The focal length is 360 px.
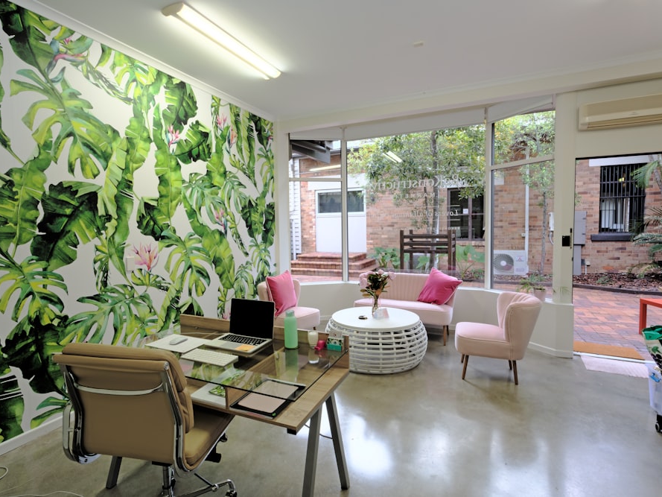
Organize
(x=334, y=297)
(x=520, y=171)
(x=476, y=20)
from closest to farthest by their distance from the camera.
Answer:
1. (x=476, y=20)
2. (x=520, y=171)
3. (x=334, y=297)

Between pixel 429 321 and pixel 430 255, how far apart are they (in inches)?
45.9

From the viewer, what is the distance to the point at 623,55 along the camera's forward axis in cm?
358

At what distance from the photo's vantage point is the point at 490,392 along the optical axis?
10.7 feet

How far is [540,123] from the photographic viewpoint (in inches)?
169

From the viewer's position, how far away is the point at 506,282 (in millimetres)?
4779

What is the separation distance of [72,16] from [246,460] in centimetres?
340

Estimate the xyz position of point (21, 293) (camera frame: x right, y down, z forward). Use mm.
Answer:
(-2120, 306, 2376)

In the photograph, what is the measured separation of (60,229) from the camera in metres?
2.60

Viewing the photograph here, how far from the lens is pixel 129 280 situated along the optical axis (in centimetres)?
312

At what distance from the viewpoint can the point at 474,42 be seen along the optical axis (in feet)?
10.5

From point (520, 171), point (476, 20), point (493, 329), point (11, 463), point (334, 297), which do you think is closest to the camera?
point (11, 463)

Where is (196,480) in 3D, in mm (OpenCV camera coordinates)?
(-807, 1382, 2119)

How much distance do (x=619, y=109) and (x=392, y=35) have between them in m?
2.46

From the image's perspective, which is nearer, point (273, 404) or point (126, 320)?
point (273, 404)

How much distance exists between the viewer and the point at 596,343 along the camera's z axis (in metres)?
4.63

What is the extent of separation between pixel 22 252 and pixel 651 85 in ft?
18.6

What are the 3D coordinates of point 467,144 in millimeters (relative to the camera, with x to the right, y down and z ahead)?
(1854, -1425, 5016)

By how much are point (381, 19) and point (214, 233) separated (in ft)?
9.05

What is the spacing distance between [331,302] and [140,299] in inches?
117

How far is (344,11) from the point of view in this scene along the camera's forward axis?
267 cm

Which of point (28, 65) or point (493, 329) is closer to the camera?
point (28, 65)

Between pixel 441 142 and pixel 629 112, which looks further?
pixel 441 142
